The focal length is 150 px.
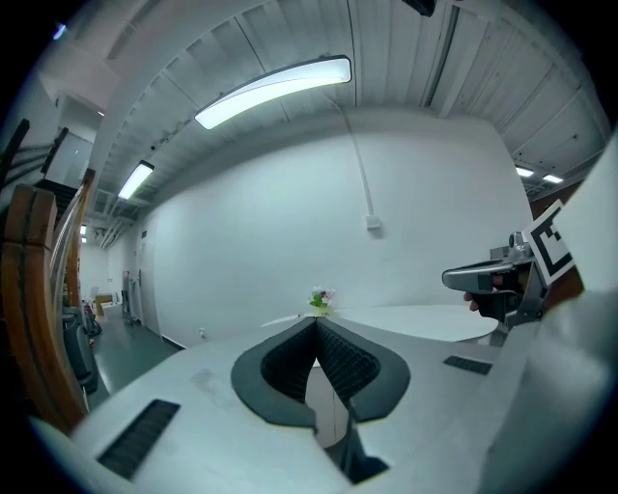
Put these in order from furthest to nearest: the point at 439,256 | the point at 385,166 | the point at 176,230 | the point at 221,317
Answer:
the point at 176,230
the point at 221,317
the point at 385,166
the point at 439,256

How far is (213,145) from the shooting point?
133.3 centimetres

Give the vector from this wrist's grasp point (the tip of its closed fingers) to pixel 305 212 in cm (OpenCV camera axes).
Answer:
(-5.5, -31.0, 96.5)

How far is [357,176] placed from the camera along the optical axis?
1017 mm

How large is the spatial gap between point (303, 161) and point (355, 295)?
113.5cm

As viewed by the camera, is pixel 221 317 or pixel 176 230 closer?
pixel 221 317

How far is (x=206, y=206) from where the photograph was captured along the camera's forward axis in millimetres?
1339

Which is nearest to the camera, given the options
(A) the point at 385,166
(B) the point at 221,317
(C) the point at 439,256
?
(C) the point at 439,256

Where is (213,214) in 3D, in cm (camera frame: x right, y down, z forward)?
(-99.0, -32.6, 129.5)

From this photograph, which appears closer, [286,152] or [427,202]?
[427,202]

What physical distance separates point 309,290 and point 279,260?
1.034 feet

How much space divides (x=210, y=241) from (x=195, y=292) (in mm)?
584

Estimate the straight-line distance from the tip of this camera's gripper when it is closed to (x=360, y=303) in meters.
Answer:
0.925

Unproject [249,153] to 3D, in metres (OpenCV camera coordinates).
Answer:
(-0.643, -0.962, 1.288)

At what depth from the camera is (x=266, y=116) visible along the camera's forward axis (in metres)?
1.135

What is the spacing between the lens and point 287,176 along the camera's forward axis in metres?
1.150

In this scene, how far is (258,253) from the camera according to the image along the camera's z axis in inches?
44.34

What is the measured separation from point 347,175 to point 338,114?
0.752m

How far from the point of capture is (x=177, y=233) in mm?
1429

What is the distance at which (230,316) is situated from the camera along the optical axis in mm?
1127

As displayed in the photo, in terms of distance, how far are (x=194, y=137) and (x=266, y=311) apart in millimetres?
1977

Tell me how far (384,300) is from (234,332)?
126.9 cm

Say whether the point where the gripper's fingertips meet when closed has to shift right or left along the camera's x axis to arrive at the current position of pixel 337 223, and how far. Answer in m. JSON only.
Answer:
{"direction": "right", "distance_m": 0.173}

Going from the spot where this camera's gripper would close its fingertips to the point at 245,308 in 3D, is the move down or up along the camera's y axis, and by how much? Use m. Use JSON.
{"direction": "down", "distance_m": 0.461}

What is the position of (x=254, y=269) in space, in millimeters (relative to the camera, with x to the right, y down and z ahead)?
(-462, 185, 1119)

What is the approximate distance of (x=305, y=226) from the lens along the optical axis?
41.85 inches

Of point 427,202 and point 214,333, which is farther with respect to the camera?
point 214,333
